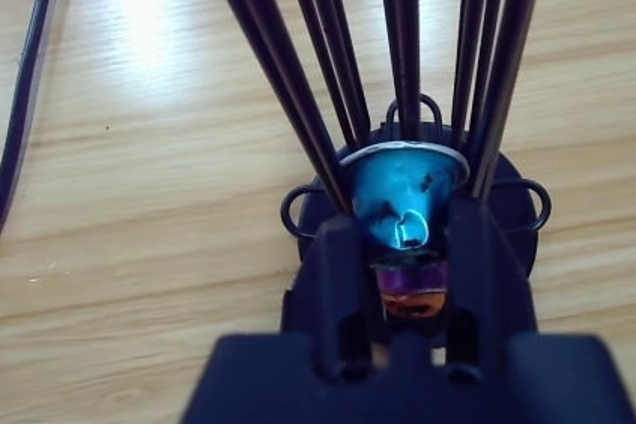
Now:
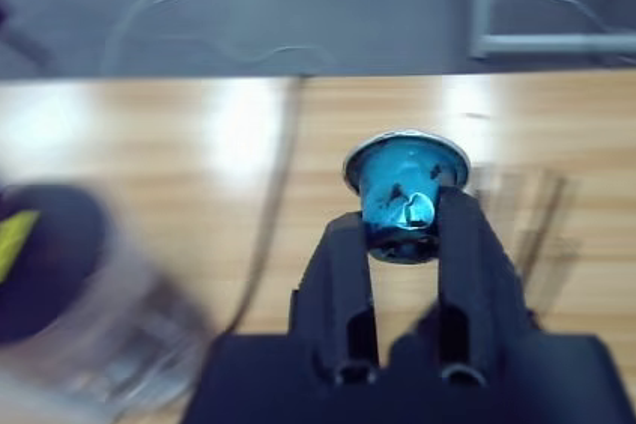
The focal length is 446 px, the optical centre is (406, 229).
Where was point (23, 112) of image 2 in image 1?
out of view
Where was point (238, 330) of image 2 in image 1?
[0, 256]
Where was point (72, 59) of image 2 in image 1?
out of view
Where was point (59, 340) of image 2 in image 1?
out of view
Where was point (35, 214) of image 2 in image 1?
out of view
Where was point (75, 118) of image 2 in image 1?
out of view
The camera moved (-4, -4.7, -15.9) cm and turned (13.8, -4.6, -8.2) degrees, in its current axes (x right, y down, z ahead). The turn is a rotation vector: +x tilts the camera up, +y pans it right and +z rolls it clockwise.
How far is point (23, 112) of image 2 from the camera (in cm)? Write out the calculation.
Match in image 1: out of view, so can't triangulate
Depth ≈ 54.9 cm
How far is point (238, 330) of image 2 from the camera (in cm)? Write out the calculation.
Match in image 1: (0, 256)
Lens distortion: small
Without the rotation = (0, 256) rotated by (-13.8, 4.6, 8.2) degrees = (44, 307)
Parallax in x = 44 − 238 = -194 px
Pixels from centre = 44 − 406 = -362 px
Depth = (focal length × move right − pixels from centre × move ahead) ÷ parallax = (446 × (-4) − (-362) × (-15.9)) ÷ (-194) = (-1784 − 5755.8) ÷ (-194) = -7539.8 ÷ (-194) = 38.9 cm
